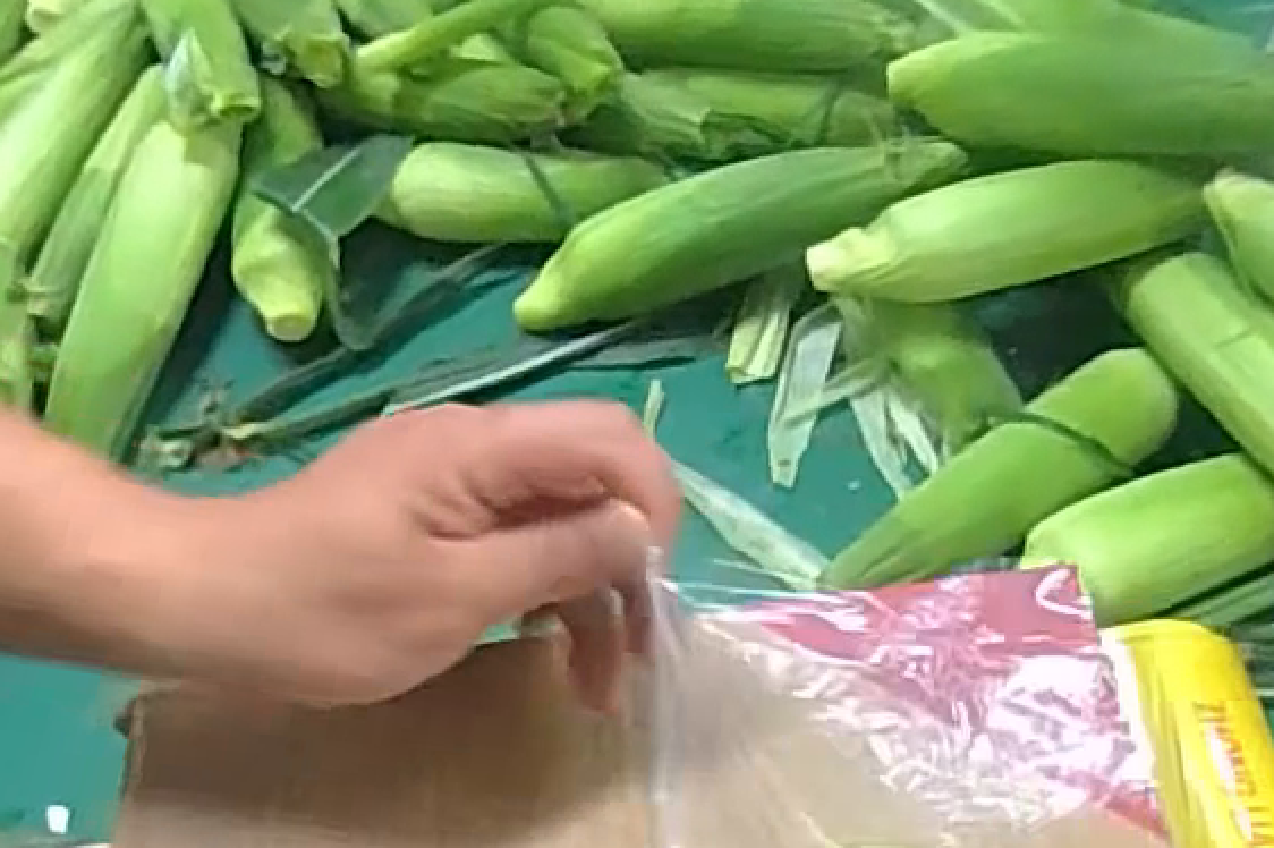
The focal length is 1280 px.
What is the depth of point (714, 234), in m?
0.677
